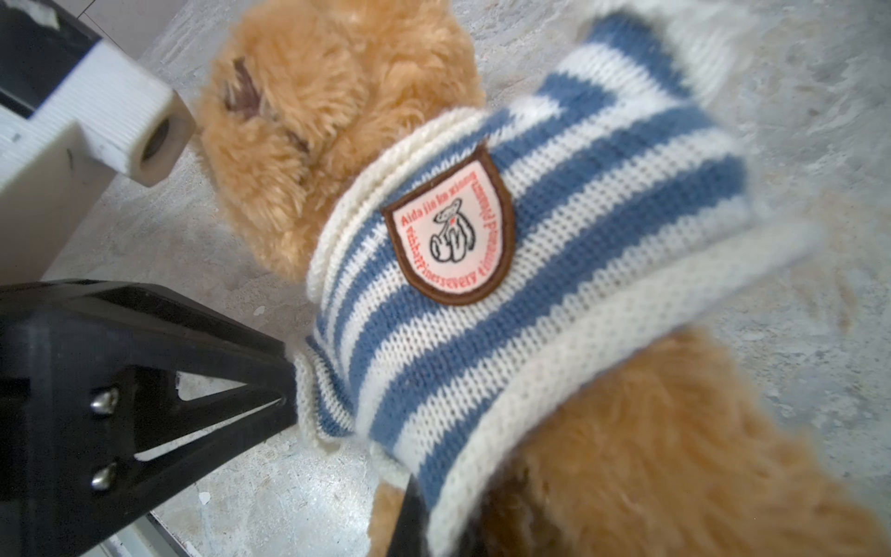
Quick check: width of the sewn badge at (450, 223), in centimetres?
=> approx. 3.0 cm
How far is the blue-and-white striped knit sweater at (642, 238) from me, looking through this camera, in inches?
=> approx. 2.3 in
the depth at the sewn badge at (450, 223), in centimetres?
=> approx. 7.6 cm
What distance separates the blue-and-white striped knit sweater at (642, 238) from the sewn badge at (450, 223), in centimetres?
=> approx. 3.9 cm
